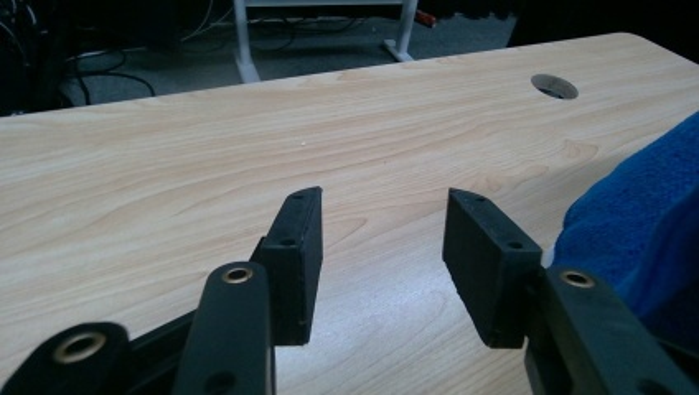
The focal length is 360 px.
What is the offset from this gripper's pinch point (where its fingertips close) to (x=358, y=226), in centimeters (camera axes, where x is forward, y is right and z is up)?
(11.3, -0.4, -1.1)

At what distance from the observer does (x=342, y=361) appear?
0.562ft

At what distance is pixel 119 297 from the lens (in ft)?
0.59

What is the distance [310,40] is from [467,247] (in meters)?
1.85

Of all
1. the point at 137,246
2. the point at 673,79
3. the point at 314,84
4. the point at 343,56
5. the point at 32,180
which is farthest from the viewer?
the point at 343,56

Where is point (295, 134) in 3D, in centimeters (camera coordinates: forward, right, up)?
(27.9, -4.2, 5.0)

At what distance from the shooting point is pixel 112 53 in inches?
58.01

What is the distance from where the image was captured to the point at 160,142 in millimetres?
257

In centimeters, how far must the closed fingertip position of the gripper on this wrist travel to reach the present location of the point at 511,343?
5.0

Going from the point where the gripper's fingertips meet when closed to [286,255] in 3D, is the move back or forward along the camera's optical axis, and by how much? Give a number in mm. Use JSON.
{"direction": "back", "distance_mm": 38}

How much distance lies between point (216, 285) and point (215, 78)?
1.55 meters

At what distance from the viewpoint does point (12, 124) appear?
253 millimetres

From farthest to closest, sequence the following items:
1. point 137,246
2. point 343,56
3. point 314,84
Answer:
point 343,56 > point 314,84 > point 137,246

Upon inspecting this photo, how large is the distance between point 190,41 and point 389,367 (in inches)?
70.81

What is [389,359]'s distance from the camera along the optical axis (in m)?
0.17

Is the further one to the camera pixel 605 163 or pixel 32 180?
pixel 605 163

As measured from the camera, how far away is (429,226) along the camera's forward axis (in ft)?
0.76

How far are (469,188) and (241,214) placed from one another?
16.0cm

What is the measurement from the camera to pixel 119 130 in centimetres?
26.0

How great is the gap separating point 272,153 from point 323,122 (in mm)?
56

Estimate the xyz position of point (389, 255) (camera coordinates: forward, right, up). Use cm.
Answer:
(21.4, 2.4, -3.5)

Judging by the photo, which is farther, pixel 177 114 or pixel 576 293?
pixel 177 114

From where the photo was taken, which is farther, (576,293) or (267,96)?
(267,96)

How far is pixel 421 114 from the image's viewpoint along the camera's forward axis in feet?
1.04

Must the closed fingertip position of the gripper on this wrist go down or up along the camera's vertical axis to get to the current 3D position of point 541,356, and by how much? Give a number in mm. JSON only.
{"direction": "down", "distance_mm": 24}

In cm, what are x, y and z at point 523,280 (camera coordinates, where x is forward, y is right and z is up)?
(7.5, 3.7, -1.8)

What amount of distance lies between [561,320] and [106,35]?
1989 millimetres
